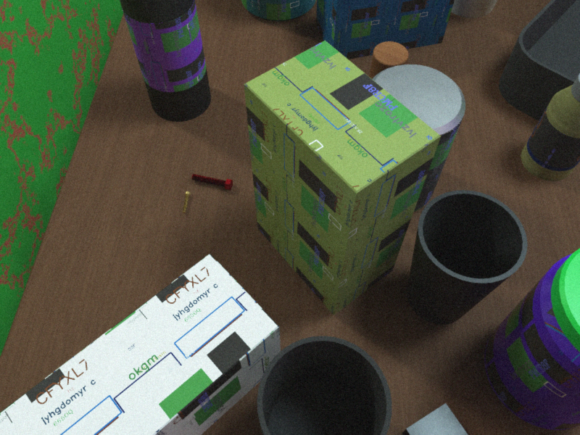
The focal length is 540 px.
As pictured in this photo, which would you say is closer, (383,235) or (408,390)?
(383,235)

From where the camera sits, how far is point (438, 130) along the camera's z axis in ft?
1.251

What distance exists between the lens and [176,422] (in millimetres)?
318

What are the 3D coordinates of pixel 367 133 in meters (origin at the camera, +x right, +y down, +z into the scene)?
(0.043, -0.047, 0.301)

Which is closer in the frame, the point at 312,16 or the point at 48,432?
the point at 48,432

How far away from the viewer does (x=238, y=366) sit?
1.093 ft

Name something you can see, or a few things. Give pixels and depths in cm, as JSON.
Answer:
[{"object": "box", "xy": [334, 170], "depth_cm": 28.7}, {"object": "cup", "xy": [465, 249], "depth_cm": 40.9}, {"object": "bolt", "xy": [214, 181], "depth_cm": 48.3}]

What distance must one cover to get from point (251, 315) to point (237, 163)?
19.7cm

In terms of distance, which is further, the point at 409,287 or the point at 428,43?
the point at 428,43

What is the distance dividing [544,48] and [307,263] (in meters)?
0.382

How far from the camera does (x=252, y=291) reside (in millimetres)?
433

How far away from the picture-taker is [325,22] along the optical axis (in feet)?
1.863

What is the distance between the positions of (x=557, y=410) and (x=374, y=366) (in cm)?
12.7

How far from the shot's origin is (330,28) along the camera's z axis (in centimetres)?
55.1

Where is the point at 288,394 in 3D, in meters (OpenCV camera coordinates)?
(-0.001, 0.127, 0.386)

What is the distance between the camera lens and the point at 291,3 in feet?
1.923

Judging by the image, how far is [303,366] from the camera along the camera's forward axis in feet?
1.169

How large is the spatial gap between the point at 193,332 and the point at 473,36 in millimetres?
458
